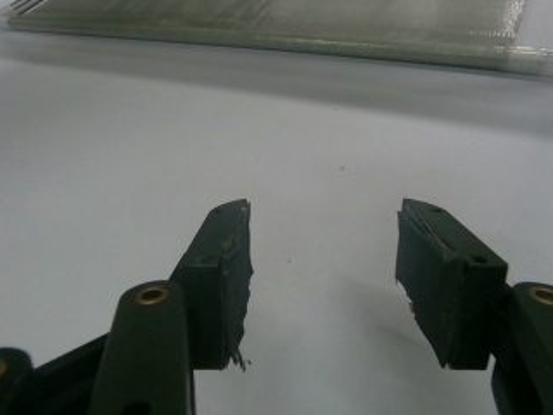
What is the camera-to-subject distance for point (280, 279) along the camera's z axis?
142 millimetres

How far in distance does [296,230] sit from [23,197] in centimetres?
15.5

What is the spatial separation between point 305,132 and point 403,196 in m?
0.061

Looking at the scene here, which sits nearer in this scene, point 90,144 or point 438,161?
point 438,161

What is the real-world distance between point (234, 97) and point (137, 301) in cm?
17.3

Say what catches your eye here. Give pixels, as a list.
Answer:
- clear rack (291, 21)

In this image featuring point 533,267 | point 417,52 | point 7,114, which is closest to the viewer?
point 533,267

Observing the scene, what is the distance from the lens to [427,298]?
3.23 inches

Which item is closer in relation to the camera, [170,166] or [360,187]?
[360,187]

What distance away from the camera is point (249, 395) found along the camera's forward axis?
120 millimetres

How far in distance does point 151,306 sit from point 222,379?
7.4 centimetres

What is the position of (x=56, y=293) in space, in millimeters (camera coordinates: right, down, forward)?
(-94, 37, 164)

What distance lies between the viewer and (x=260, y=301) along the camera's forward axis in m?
0.139

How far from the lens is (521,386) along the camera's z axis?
0.201 feet

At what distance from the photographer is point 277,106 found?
0.672 feet

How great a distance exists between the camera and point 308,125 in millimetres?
190

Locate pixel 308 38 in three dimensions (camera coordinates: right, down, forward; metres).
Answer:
(0.019, -0.101, 0.225)

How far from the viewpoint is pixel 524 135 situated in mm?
155
